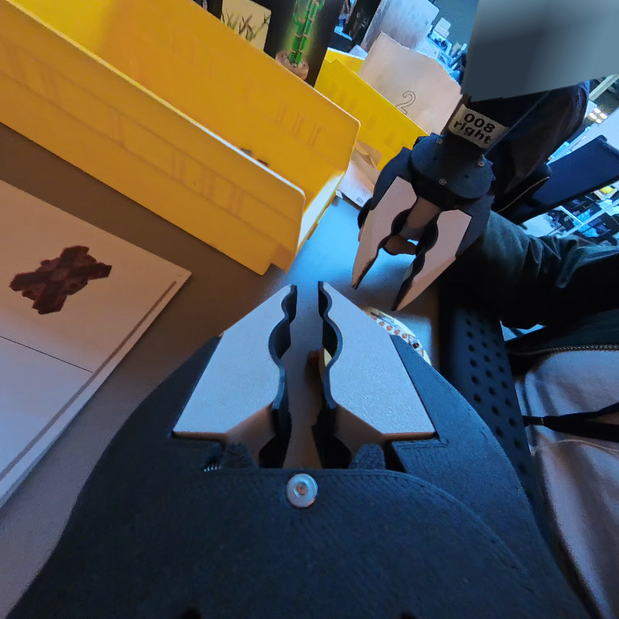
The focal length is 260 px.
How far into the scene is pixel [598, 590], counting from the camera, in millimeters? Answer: The camera is 200 mm from pixel [598, 590].
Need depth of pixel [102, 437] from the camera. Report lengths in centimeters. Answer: Somewhere near 14.0 cm.
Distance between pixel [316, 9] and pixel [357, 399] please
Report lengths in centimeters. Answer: roughly 52.5 cm
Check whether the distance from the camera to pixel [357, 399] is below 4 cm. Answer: no
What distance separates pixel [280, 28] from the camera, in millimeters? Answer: Depth: 353 mm.
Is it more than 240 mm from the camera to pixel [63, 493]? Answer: no
